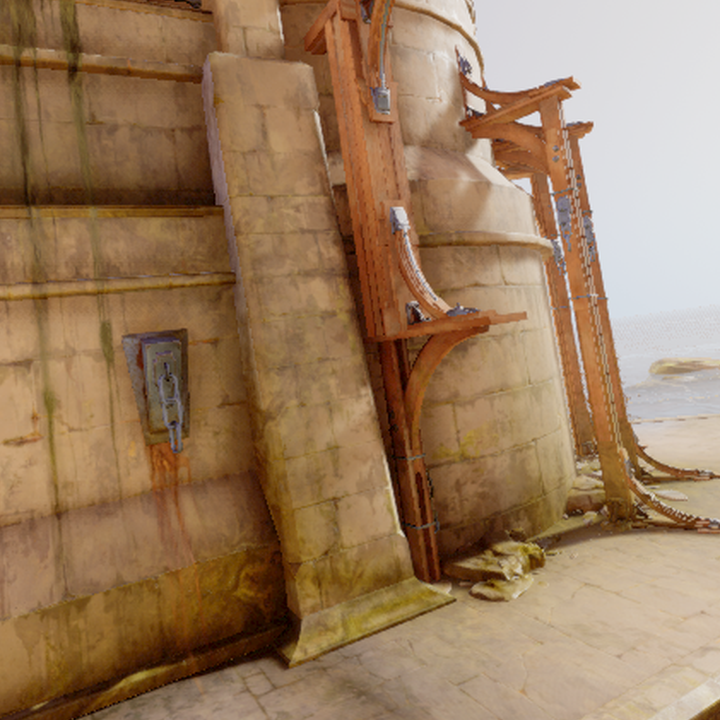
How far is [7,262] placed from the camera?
414 cm

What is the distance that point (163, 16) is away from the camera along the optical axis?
16.5ft

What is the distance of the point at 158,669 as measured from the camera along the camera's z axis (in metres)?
4.14

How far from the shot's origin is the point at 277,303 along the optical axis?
4865 mm

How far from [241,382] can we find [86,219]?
1.98 meters

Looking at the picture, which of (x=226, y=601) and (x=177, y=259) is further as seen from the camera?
(x=177, y=259)

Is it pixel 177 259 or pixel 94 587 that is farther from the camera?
pixel 177 259

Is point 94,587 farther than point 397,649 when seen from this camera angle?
No

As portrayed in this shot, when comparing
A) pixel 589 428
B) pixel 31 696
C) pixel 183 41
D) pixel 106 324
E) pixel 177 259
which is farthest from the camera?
pixel 589 428

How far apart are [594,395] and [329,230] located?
11.6 ft

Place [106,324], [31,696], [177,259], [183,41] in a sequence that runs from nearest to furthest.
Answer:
[31,696], [106,324], [177,259], [183,41]

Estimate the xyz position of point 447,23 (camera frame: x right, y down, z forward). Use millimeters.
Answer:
(1116, -4356, 6838)

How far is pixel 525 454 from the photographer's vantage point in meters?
6.36

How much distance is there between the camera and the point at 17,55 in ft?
14.0

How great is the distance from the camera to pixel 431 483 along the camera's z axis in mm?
5542

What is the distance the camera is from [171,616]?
4294mm

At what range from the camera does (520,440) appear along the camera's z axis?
6.34m

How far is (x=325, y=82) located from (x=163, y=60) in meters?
1.82

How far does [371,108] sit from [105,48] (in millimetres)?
2584

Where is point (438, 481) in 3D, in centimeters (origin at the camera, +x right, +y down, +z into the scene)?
(78, 121, 576)

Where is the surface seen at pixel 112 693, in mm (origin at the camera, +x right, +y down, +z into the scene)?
(-1775, 2355, 3960)

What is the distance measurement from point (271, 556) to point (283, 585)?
270 mm

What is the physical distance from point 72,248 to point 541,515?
5.54 meters
